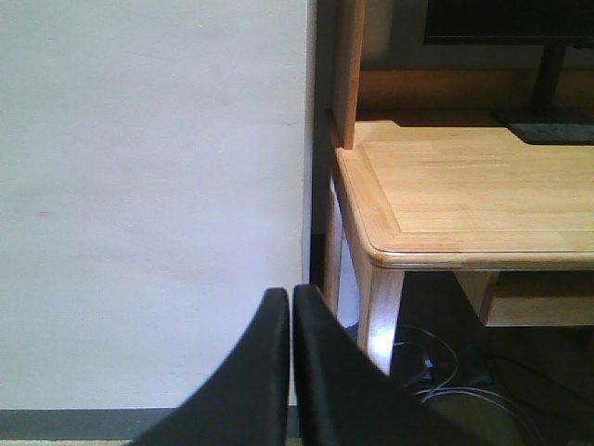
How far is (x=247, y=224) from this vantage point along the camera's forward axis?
81.0 centimetres

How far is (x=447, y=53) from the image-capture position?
36.96 inches

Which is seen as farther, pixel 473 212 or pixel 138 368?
pixel 138 368

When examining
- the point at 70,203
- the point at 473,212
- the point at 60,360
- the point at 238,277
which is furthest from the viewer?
the point at 60,360

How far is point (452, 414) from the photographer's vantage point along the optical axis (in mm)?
1177

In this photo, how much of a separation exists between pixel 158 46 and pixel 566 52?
0.790m

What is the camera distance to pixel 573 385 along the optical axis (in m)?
1.249

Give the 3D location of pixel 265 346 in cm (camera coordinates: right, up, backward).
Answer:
(-0.4, -2.7, -8.7)

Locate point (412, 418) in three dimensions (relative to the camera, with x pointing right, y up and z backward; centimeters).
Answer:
(1.7, -3.0, -6.4)

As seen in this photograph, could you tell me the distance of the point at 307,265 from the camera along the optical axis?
870 mm

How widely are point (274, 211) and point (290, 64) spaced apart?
25.1 centimetres

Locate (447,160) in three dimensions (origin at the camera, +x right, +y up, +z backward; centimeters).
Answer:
(24.4, 6.5, -70.6)

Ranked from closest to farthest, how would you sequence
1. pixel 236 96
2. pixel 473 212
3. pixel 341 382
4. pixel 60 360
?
pixel 341 382
pixel 473 212
pixel 236 96
pixel 60 360

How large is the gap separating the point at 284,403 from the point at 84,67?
2.321 feet

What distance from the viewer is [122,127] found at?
2.359 feet

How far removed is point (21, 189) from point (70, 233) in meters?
0.106

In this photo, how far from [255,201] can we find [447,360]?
2.782ft

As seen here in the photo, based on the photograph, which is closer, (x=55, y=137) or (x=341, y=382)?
(x=341, y=382)

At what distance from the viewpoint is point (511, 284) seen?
0.535m

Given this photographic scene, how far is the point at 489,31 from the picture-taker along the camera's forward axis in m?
0.750

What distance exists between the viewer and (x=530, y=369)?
4.253ft

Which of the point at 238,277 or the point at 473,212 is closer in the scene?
the point at 473,212

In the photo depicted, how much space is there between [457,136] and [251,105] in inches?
14.21
